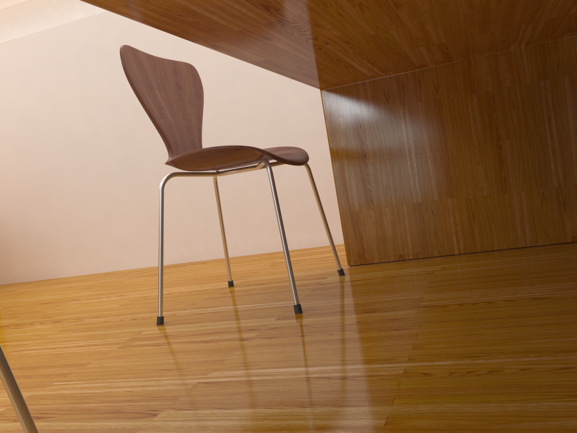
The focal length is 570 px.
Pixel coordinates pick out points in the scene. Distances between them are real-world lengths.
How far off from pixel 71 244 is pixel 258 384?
2.24 m

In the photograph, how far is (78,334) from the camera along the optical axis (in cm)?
142

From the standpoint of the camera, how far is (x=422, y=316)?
1.08 meters

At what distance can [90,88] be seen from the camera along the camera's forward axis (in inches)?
106

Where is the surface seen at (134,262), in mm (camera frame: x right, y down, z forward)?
(-739, 222, 2729)

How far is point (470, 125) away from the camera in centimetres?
161

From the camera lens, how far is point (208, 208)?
2568 millimetres

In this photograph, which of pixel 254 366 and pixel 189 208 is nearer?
pixel 254 366

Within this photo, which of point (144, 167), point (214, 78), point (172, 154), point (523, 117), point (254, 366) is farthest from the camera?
point (144, 167)

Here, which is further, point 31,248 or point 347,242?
point 31,248

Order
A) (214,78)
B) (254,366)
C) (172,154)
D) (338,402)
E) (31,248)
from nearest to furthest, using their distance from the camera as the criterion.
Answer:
1. (338,402)
2. (254,366)
3. (172,154)
4. (214,78)
5. (31,248)

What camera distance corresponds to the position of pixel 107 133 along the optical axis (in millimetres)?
2698

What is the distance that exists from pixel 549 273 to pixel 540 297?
0.21 m

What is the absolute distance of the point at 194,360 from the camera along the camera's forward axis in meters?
1.03

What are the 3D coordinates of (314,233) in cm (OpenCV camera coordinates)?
(11, 7, 241)

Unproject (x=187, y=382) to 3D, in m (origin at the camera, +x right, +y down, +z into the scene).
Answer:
(-0.16, 0.27, 0.92)

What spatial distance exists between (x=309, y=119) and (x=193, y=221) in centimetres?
71

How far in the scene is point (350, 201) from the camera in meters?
1.75

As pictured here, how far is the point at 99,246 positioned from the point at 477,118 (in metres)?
1.93

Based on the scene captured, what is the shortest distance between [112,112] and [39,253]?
33.2 inches

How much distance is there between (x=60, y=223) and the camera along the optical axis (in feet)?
9.34

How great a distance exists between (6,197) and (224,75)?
137 centimetres

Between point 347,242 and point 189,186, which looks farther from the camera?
point 189,186
